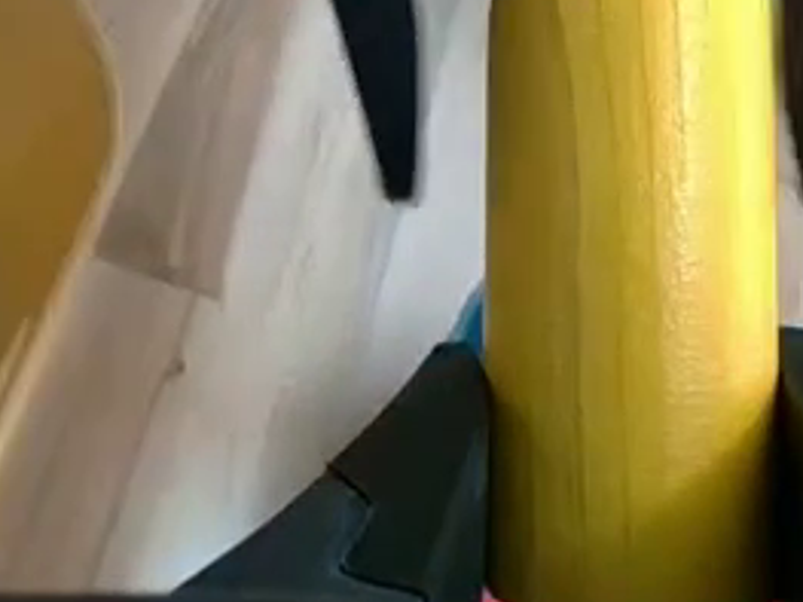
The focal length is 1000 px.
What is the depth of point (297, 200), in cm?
32.9
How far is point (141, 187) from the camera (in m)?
0.307
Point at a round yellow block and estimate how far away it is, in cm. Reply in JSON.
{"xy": [633, 313], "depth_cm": 9.0}
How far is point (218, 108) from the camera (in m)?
0.329
